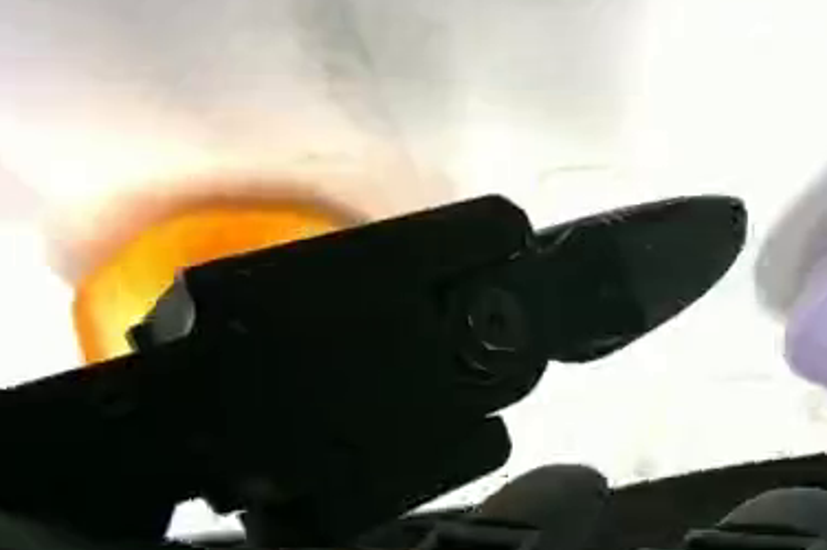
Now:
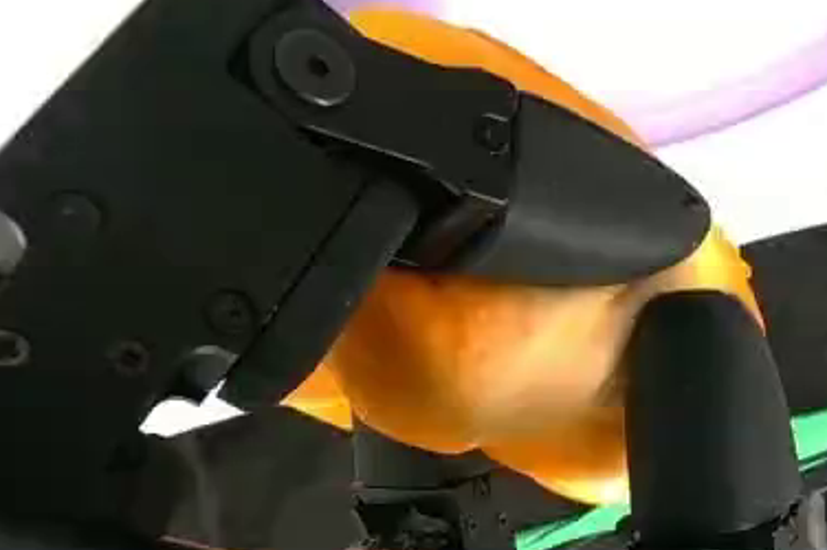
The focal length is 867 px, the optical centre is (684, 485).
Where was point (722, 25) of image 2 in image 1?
out of view
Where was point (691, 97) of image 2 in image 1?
out of view
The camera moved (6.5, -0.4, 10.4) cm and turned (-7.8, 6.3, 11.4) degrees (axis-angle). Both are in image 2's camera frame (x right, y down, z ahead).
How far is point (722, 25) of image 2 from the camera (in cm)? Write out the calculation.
Match in image 1: out of view, so can't triangulate
Depth by eye ≈ 25.8 cm
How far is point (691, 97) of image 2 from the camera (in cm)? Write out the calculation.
Match in image 1: out of view, so can't triangulate
Depth by eye ≈ 27.9 cm
